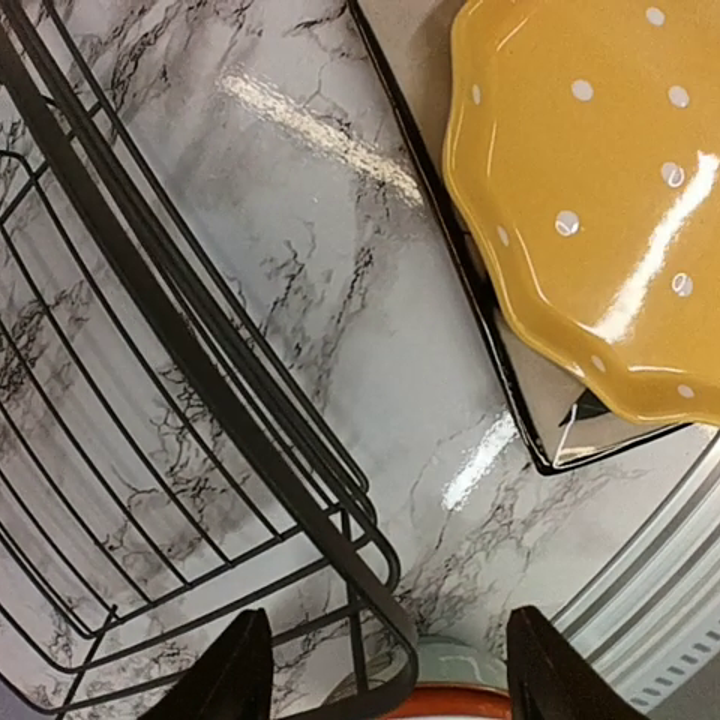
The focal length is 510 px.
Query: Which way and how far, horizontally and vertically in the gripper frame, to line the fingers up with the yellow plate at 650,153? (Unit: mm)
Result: 90mm to the right and 95mm up
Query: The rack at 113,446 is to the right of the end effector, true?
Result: No
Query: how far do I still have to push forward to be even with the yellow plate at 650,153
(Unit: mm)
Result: Approximately 103mm
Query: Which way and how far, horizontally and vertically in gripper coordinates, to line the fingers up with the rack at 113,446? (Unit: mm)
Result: 134mm to the left and 37mm down
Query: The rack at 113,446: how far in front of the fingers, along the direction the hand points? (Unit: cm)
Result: Approximately 12cm
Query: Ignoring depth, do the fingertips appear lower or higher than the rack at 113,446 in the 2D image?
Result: Lower
